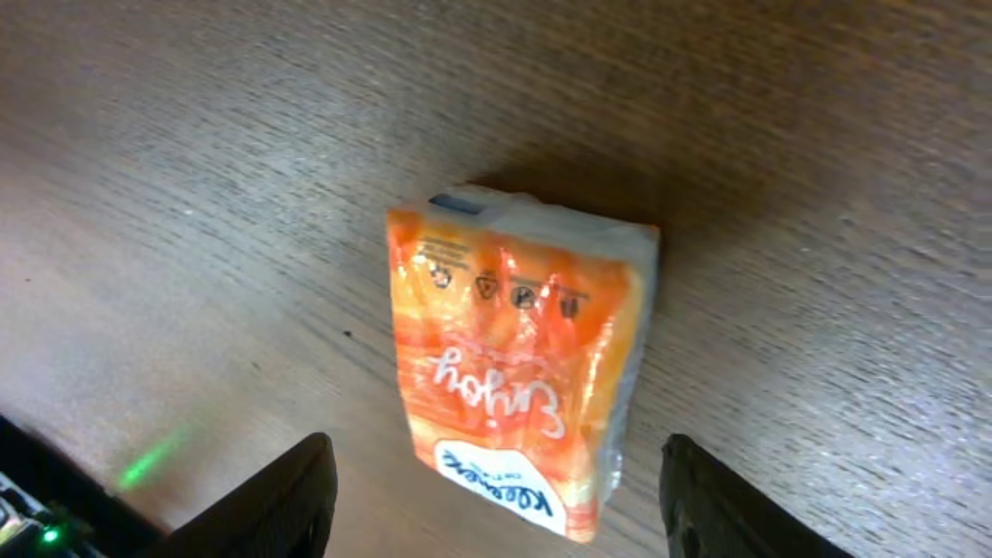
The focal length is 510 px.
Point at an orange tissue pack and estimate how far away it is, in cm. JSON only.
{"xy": [520, 365], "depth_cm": 9.4}
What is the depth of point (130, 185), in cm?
17.9
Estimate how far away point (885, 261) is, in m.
0.086
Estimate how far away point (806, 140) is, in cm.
8.3
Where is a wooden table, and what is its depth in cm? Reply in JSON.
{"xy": [806, 155], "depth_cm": 8.4}
